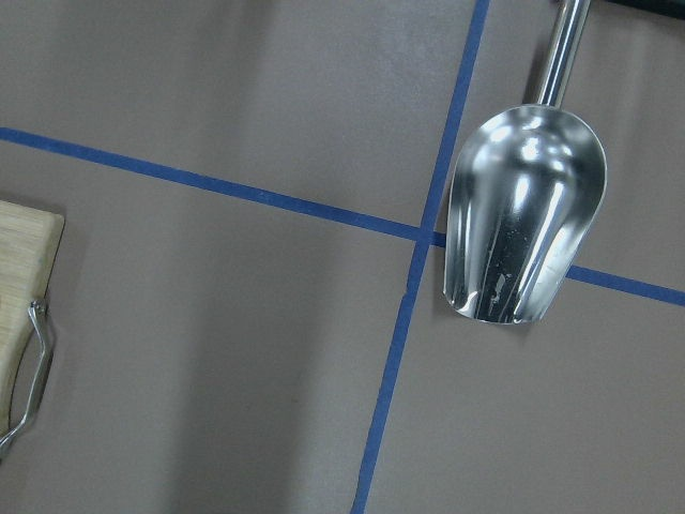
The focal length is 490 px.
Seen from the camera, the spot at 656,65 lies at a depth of 35.9 centimetres.
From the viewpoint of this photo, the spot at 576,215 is 31.7 centimetres away.
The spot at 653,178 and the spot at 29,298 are 45.5 centimetres apart.
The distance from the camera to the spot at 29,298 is 35.0 centimetres.
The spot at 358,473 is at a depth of 35.4 centimetres.
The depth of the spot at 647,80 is 35.9 centimetres.
